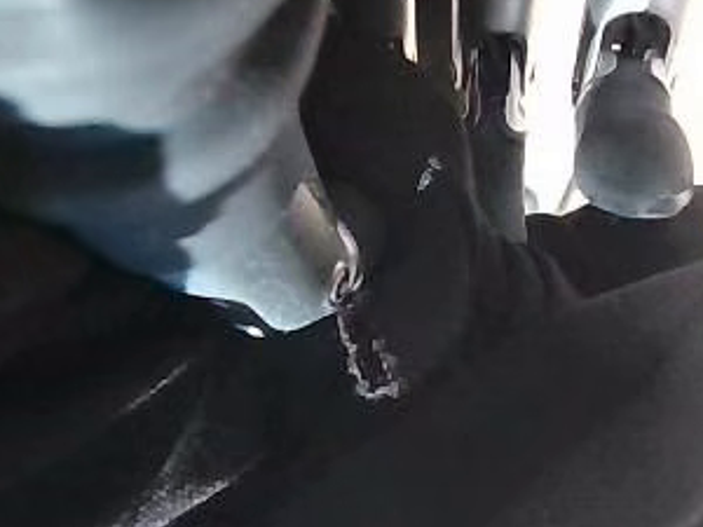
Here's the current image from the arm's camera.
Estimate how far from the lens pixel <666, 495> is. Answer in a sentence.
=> I'd say 10.0 cm.
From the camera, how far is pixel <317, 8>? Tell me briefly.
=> Around 6.9 cm.
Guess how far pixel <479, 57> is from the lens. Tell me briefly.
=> 13.8 cm or so.
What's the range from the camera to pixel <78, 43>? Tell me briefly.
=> 5.6 cm, roughly.
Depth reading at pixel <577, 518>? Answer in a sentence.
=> Pixel <577, 518> sits about 9.9 cm away.
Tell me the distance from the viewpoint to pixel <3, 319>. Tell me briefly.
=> Estimated at 7.1 cm.
